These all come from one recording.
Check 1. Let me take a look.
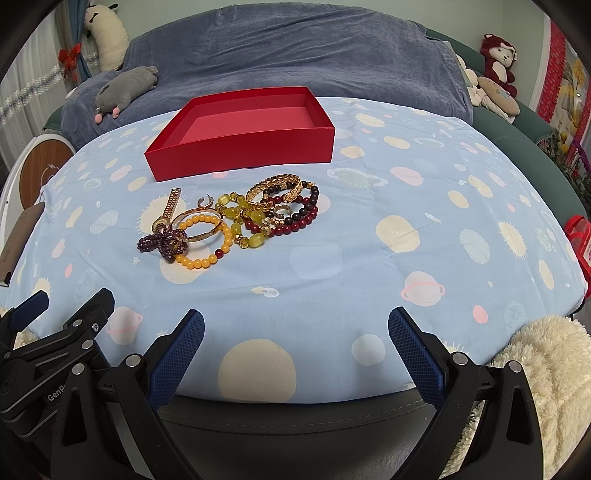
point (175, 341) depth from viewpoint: 3.2 in
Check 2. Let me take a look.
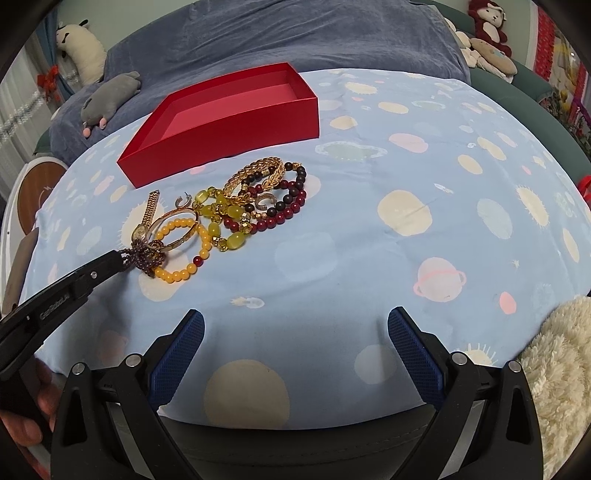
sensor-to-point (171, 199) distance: 8.3 in
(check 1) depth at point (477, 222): 8.8 in
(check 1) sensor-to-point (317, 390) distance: 5.1 in
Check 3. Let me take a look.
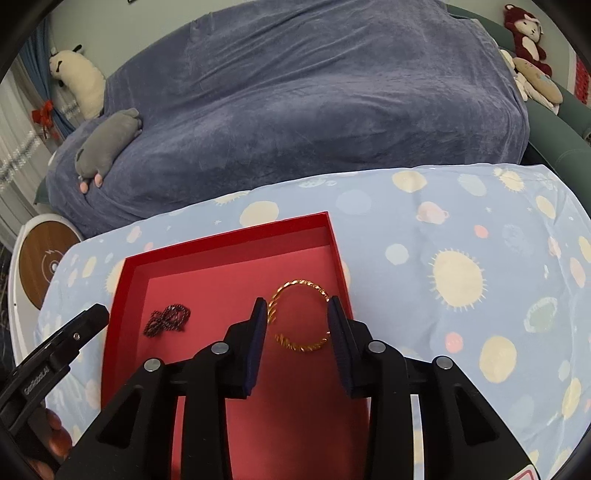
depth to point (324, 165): 26.7 in
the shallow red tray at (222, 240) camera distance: 8.4 in
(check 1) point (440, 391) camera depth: 2.2 in
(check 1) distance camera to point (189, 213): 8.8 in
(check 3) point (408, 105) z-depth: 21.3 in
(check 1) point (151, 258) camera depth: 7.5 in
